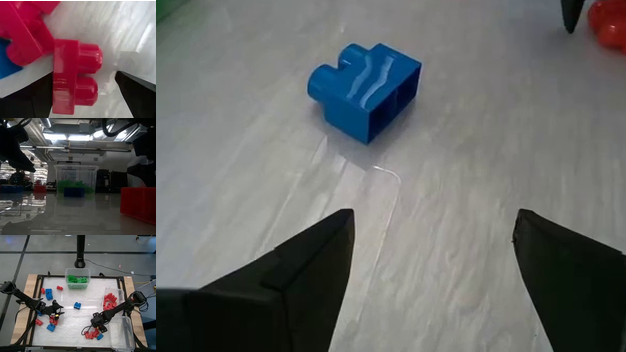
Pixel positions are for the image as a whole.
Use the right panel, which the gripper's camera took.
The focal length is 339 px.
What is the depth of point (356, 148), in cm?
22.3
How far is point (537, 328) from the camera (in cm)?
16.7
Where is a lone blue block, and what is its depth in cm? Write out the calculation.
Position in the image: (365, 87)
Edges: (327, 121), (397, 51)
Apparent size = sqrt((397 - 327)**2 + (121 - 51)**2) = 99 px
Physical size ~ 6.8 cm
Distance = focal length * physical size / apparent size = 339 * 6.8 / 99 = 23.3 cm
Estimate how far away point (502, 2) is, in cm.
35.4
